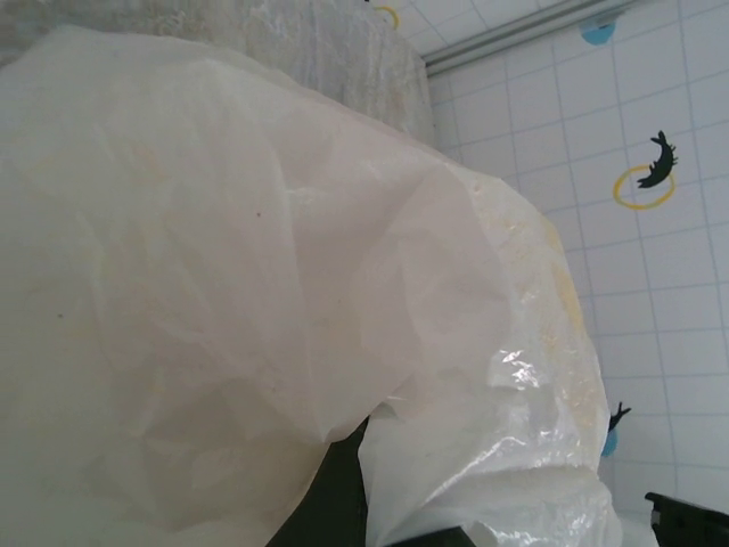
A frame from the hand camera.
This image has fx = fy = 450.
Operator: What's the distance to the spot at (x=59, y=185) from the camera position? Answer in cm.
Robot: About 20.3 cm
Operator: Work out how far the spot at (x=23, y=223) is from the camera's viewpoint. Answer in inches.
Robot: About 7.7 in
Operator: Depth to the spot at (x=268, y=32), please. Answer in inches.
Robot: About 15.3 in
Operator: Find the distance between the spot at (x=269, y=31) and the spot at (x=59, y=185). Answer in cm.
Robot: About 26.1 cm
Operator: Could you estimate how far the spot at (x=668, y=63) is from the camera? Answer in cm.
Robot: About 65.0 cm
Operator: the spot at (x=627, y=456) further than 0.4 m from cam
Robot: Yes
